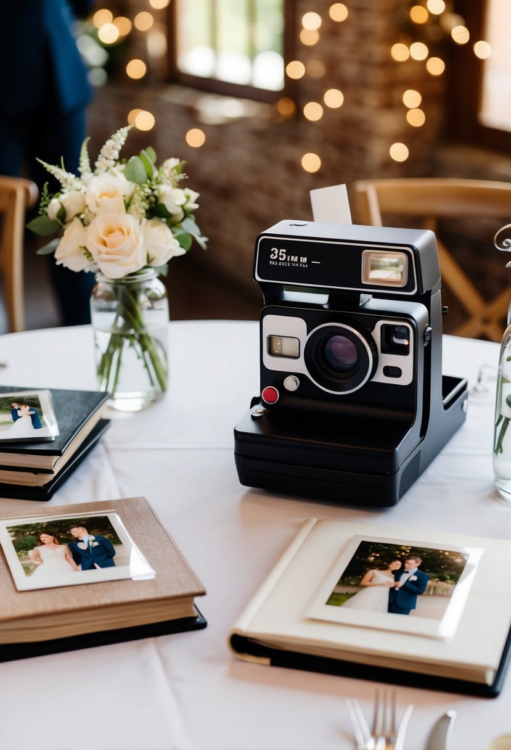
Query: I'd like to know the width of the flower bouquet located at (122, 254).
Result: 13.3 centimeters
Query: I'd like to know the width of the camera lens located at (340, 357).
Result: 5.4 centimeters
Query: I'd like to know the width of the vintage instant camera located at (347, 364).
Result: 15.1 centimeters
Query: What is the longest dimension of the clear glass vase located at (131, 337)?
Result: 11.4 centimeters
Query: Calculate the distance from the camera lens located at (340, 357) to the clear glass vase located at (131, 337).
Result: 21.7 centimeters
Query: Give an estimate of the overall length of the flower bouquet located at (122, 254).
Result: 22.2 centimeters
